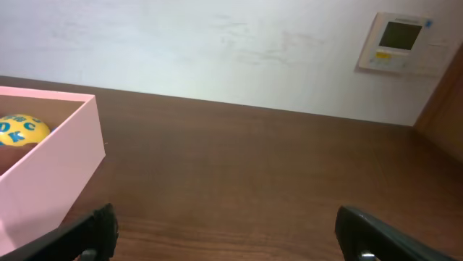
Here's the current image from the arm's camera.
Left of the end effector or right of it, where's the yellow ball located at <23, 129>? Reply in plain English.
Relative to my fingers, the yellow ball located at <23, 129> is on my left.
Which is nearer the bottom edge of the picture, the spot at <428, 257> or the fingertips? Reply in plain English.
The spot at <428, 257> is nearer the bottom of the picture than the fingertips.
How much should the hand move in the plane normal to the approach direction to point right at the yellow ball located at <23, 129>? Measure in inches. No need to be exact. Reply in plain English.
To line the gripper up with the yellow ball located at <23, 129> in its own frame, it should move 10 inches to the left and 2 inches down.
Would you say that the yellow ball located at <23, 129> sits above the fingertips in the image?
Yes.
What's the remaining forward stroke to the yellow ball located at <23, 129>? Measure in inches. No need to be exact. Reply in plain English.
The axial distance from the jaws to the yellow ball located at <23, 129> is 7 inches.
